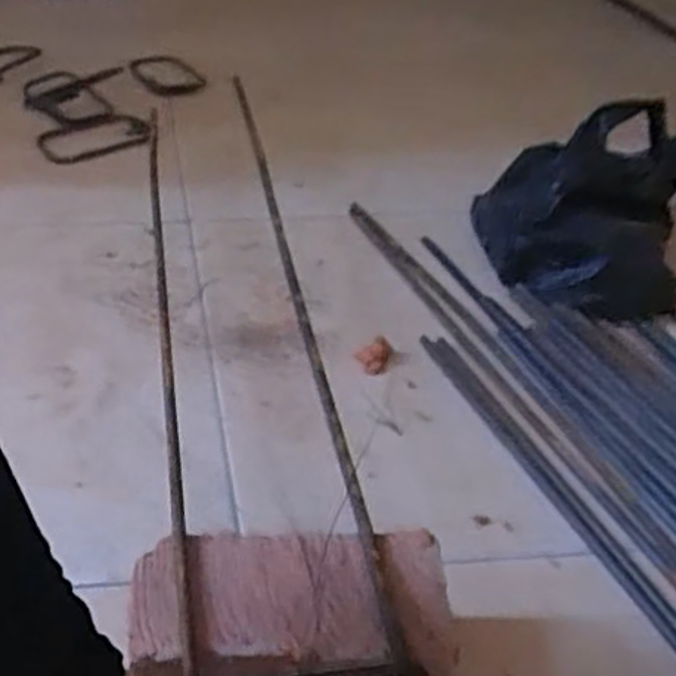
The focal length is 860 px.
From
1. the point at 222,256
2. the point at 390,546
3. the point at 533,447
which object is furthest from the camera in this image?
the point at 222,256

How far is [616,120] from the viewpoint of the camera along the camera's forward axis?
3.086 ft

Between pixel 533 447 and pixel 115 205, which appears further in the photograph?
pixel 115 205

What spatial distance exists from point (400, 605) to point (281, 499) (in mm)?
187

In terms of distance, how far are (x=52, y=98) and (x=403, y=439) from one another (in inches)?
30.05

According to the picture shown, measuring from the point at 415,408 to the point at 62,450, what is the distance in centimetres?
31.0

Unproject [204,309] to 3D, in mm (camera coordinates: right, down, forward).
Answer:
(-136, -28, 865)

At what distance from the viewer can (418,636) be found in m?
0.46

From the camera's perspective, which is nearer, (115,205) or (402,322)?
(402,322)

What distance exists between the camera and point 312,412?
742 mm

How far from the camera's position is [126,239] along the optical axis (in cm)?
95.0

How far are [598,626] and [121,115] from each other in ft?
2.93

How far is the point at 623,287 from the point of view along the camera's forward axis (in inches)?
35.97

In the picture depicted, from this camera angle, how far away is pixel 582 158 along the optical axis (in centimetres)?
95.5

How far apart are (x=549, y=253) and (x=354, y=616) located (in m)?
0.54

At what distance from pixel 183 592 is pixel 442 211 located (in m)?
0.71

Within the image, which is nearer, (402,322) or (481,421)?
(481,421)

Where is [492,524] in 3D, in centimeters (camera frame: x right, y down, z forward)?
(11.6, 14.5, 67.6)

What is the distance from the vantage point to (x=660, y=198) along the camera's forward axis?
3.190 feet

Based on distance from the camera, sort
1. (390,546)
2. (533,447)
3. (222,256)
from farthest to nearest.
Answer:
1. (222,256)
2. (533,447)
3. (390,546)

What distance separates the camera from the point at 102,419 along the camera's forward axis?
0.72m

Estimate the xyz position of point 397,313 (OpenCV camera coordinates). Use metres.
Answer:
(0.055, -0.021, 0.877)

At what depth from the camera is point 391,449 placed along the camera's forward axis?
0.73m
